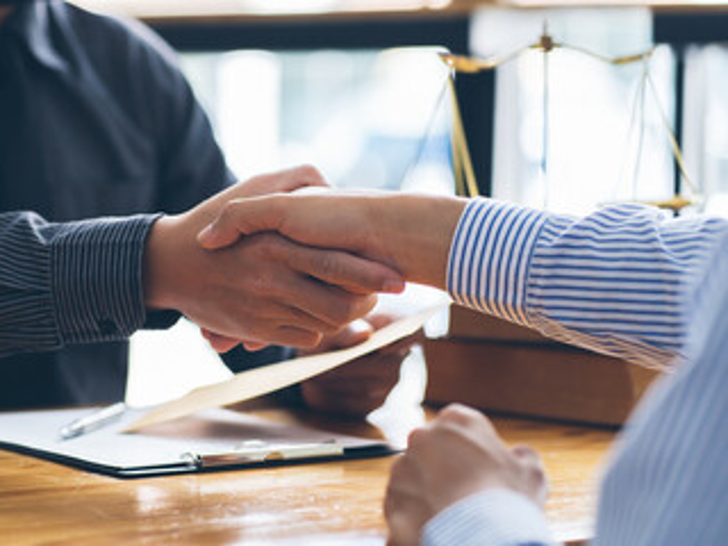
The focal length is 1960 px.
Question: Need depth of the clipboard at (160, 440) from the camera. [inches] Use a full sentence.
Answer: The clipboard at (160, 440) is at a depth of 55.6 in.

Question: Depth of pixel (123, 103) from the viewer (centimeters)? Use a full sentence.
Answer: The z-distance from the camera to pixel (123, 103) is 202.8 cm.

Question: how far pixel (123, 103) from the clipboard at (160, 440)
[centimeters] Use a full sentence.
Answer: The distance separating pixel (123, 103) and the clipboard at (160, 440) is roughly 68.6 cm.

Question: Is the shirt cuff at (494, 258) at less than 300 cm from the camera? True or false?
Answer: True

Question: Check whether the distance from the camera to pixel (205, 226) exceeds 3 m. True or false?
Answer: False

